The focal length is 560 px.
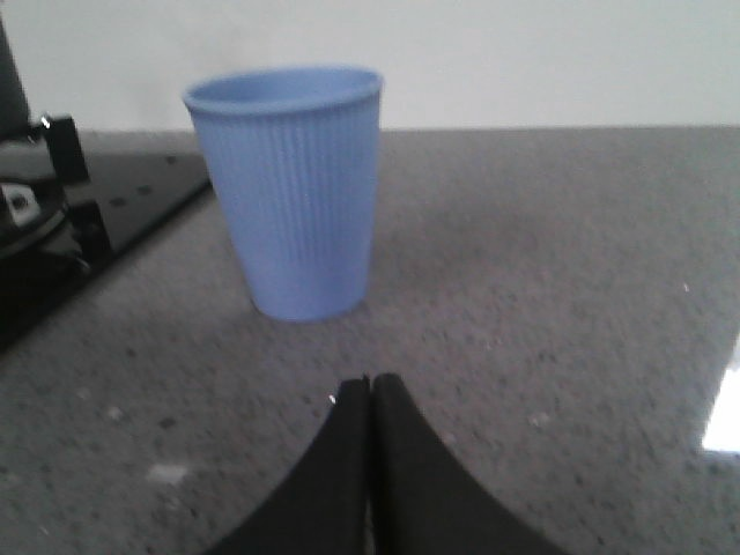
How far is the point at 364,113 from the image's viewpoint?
21.8cm

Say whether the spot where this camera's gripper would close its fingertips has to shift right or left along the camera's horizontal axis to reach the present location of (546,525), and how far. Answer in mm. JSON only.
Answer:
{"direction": "right", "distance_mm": 50}

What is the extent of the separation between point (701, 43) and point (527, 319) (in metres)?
0.368

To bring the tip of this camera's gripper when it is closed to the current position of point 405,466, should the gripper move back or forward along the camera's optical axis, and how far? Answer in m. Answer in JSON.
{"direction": "back", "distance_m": 0.037}

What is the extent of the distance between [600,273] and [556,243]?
39mm

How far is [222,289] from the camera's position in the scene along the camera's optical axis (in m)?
0.299

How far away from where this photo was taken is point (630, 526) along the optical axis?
0.168m

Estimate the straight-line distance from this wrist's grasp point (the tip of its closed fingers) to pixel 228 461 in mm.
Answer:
99

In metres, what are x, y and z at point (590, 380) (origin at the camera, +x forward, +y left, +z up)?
(0.224, -0.085, -0.046)

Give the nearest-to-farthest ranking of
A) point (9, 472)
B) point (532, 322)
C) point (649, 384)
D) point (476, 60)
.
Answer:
point (9, 472)
point (649, 384)
point (532, 322)
point (476, 60)

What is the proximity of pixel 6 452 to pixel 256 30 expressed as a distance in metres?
0.432

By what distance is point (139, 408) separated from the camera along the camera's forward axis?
221 mm

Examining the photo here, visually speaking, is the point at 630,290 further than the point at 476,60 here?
No

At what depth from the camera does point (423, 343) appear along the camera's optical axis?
24.9 cm

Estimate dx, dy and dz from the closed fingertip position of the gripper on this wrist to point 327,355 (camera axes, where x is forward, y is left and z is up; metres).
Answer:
(0.127, 0.021, -0.007)

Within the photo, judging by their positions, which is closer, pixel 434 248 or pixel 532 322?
pixel 532 322

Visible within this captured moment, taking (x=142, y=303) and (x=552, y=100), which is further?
(x=552, y=100)

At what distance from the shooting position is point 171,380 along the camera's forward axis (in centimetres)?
23.5

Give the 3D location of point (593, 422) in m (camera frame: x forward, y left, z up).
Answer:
(0.205, -0.079, -0.056)

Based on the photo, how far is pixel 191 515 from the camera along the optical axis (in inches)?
6.97

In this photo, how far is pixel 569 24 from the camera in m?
0.489

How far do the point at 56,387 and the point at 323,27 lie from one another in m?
0.399

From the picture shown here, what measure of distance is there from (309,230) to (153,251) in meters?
0.153

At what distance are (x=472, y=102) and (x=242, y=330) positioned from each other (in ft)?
1.182

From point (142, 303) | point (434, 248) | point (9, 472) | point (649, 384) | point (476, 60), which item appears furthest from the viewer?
point (476, 60)

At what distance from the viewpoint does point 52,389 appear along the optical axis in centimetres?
23.4

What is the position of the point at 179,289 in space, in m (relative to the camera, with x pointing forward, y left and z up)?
(0.302, 0.103, -0.013)
